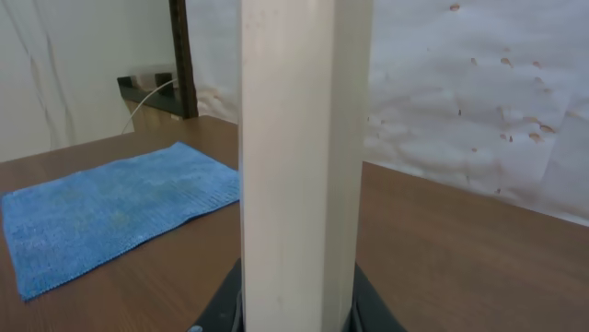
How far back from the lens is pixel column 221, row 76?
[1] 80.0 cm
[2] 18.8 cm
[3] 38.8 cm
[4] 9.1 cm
1

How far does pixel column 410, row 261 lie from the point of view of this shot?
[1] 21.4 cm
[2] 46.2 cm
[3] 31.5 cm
3

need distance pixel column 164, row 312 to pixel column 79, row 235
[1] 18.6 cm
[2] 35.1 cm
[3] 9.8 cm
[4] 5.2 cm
1

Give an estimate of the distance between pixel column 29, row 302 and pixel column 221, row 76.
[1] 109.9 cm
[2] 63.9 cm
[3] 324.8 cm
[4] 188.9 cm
2

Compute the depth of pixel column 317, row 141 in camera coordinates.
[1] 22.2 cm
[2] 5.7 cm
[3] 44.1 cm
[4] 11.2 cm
2

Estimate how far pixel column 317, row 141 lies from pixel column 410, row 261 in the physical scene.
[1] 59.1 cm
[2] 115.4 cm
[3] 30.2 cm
3

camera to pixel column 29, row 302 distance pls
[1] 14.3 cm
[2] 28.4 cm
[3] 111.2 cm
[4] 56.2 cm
2

